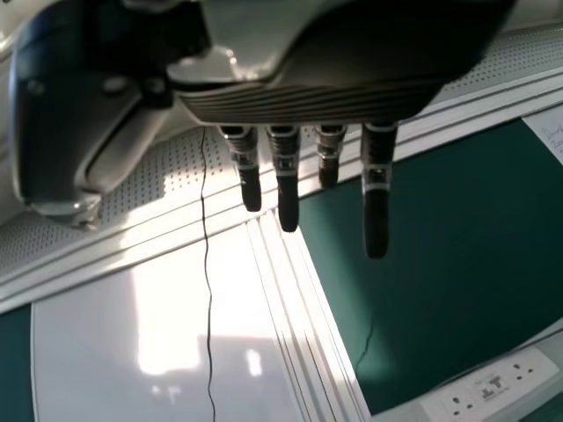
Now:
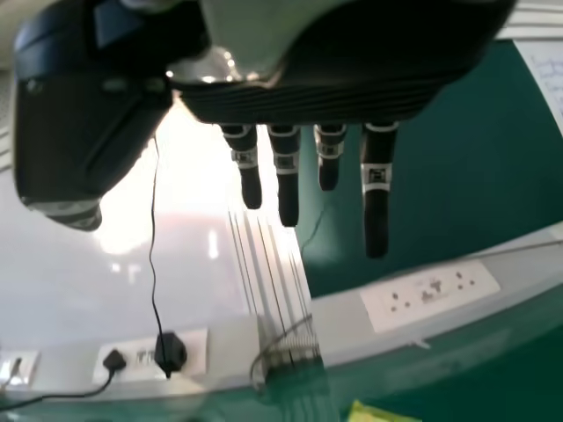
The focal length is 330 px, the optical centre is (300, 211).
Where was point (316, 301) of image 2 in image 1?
[376, 416]
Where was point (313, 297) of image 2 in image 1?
[373, 414]
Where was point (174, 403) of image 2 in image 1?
out of view
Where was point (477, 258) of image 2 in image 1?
[531, 345]
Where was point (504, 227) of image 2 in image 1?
[552, 306]
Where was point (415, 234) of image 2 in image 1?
[467, 334]
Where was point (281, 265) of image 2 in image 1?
[336, 386]
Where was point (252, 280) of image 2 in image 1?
[308, 404]
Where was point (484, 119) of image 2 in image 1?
[512, 204]
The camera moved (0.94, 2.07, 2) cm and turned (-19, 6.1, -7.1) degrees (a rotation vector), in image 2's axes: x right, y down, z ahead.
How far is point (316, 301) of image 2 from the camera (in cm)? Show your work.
In image 1: (376, 416)
Lens distortion: too large to triangulate
Estimated depth ≈ 55.5 cm
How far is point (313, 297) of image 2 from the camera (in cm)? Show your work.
In image 1: (373, 414)
Lens distortion: too large to triangulate
Estimated depth ≈ 57.6 cm
